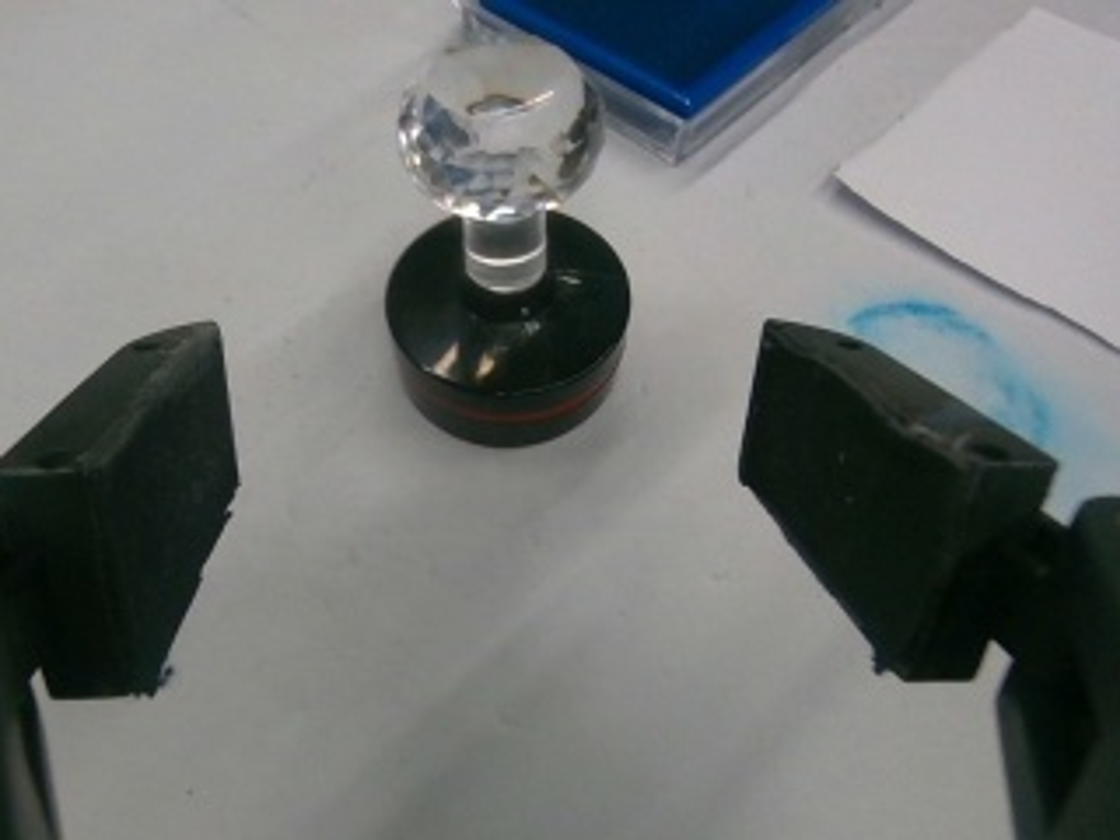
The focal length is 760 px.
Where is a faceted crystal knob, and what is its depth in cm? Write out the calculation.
Location: (498, 113)
Edges: (434, 201), (597, 105)
Size in the image = √((597 − 434)² + (201 − 105)²) = 189 px
Real size ≈ 3.0 cm
Depth = focal length × real size / size in the image = 760 × 3.0 / 189 = 12.1 cm
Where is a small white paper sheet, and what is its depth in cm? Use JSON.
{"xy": [1030, 169], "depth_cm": 19.9}
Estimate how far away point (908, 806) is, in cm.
13.1
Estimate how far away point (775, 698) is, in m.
0.14
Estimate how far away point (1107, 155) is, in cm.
20.0
